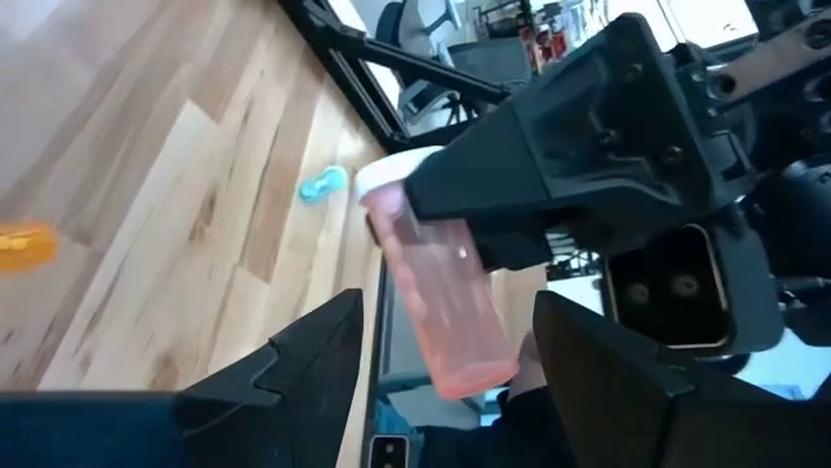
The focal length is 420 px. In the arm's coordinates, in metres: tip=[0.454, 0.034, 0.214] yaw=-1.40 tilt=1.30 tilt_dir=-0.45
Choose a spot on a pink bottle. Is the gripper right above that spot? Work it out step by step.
Pink bottle: at (443, 280)
Going straight down, the gripper lands at: (440, 313)
Gap right in the image ≈ 0.000 m
Gap up in the image ≈ 0.009 m
Image right, in the arm's axes = (cos(yaw), sin(yaw)) = (cos(-1.40), sin(-1.40)) = (0.170, -0.985)
Image up, in the arm's axes = (-sin(yaw), cos(yaw)) = (0.985, 0.170)
Move = gap right × image right + gap up × image up = 0.000 × (0.170, -0.985) + 0.009 × (0.985, 0.170) = (0.009, 0.002) m
Target = tip + move = (0.454, 0.034) + (0.009, 0.002) = (0.463, 0.036) m
Distance to move = √(0.009² + 0.002²) = 0.009 m
Lined up (within 0.02 m)? 0.009 < 0.02, so yes
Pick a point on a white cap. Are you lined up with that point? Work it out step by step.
White cap: at (391, 169)
Going straight down, the gripper lands at: (440, 313)
Gap right in the image ≈ -0.022 m
Gap up in the image ≈ 0.034 m
Image right, in the arm's axes = (cos(yaw), sin(yaw)) = (cos(-1.40), sin(-1.40)) = (0.170, -0.985)
Image up, in the arm's axes = (-sin(yaw), cos(yaw)) = (0.985, 0.170)
Move = gap right × image right + gap up × image up = -0.022 × (0.170, -0.985) + 0.034 × (0.985, 0.170) = (0.030, 0.027) m
Target = tip + move = (0.454, 0.034) + (0.030, 0.027) = (0.484, 0.061) m
Distance to move = √(0.030² + 0.027²) = 0.040 m
Lined up (within 0.02 m)? 0.040 ≥ 0.02, so no
